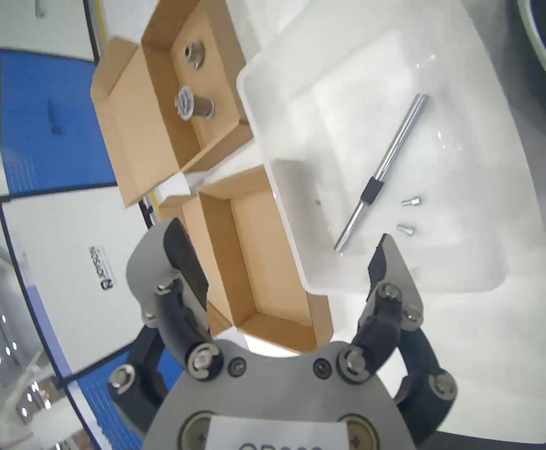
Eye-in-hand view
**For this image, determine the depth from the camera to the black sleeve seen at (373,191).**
0.26 m

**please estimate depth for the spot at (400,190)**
0.26 m

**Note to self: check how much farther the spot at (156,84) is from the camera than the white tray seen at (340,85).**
0.17 m

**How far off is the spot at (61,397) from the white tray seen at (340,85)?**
2.71 m

